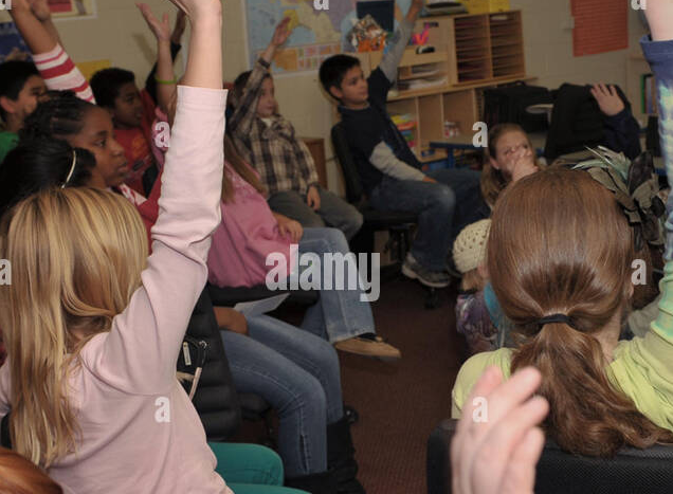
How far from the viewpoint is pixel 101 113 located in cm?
307

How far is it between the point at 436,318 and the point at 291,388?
7.89ft

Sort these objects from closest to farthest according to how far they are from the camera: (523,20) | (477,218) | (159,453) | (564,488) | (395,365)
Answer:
(564,488), (159,453), (395,365), (477,218), (523,20)

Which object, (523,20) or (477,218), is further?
(523,20)

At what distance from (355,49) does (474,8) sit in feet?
3.05

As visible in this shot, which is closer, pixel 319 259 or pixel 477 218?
pixel 319 259

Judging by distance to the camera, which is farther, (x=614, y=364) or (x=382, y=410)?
(x=382, y=410)

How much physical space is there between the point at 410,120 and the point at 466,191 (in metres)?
0.86

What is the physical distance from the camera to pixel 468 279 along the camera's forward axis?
2.70m

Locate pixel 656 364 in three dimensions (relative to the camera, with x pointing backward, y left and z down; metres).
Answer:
(-1.35, -0.39, 0.14)

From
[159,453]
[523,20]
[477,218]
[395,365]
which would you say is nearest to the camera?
[159,453]

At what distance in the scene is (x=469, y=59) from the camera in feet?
21.8

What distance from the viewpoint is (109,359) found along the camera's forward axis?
142 cm

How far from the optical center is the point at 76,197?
5.33 ft

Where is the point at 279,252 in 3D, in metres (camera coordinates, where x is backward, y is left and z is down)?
(-3.39, 0.17, 0.02)

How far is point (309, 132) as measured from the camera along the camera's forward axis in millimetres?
5992

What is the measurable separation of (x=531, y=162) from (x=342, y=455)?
4.01 ft

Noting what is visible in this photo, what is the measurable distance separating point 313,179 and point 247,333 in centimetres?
206

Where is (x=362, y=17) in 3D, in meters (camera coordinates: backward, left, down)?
(-6.20, -0.14, -1.26)

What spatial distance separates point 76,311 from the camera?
5.16 ft

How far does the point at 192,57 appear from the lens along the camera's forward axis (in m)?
1.38

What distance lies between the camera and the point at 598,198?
1399 mm

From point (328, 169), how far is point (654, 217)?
450 centimetres
